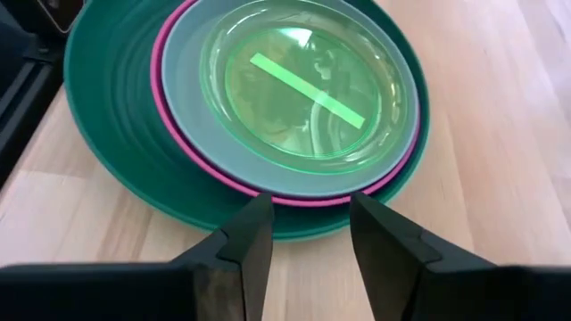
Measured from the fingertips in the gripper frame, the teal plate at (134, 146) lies 0.104 m to the left, 0.003 m up and 0.072 m forward.
